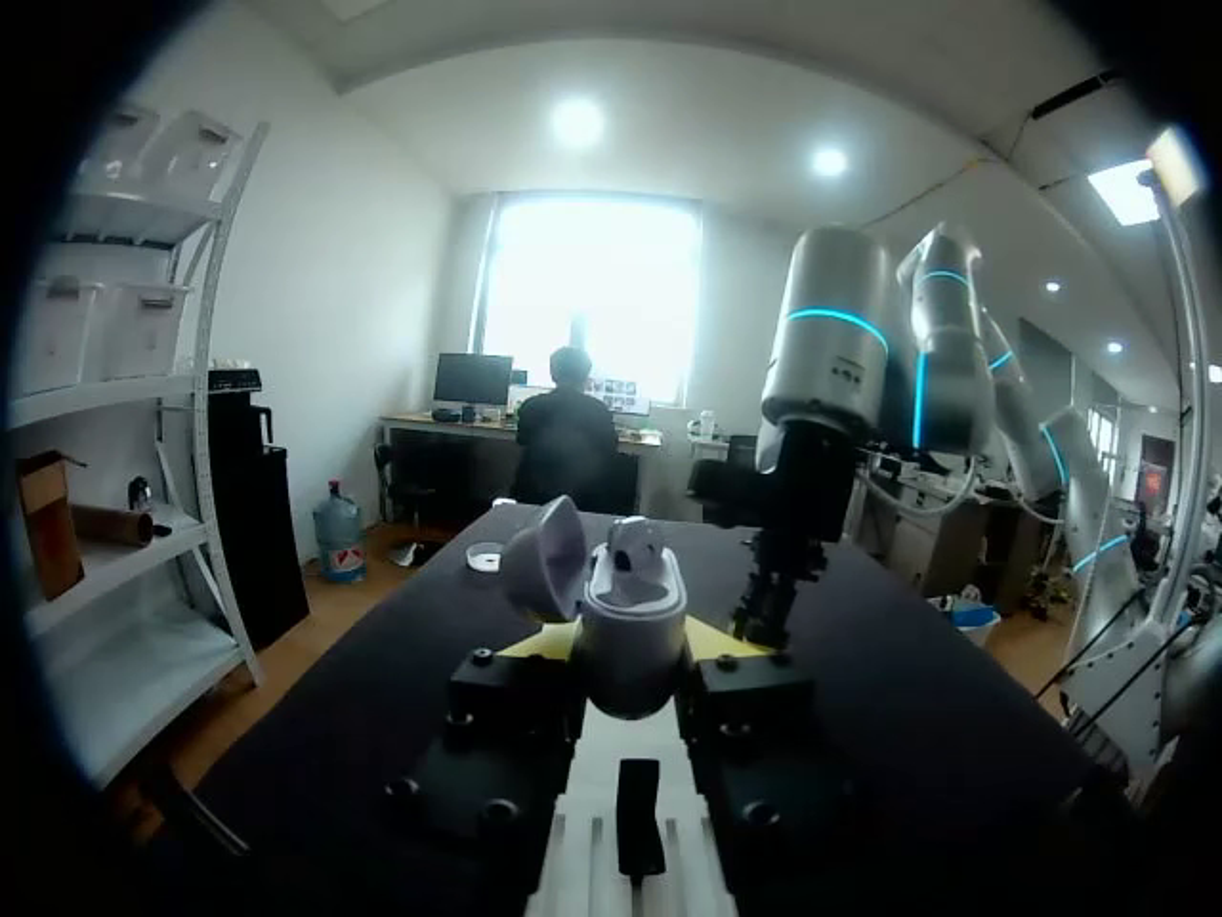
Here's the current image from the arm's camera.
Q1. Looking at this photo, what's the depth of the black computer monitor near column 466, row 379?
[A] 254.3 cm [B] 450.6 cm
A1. A

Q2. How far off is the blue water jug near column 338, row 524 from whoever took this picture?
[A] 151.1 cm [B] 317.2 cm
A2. A

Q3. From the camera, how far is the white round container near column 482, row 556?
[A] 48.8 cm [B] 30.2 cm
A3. A

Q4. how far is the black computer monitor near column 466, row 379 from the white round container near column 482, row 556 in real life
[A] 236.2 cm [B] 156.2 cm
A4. A

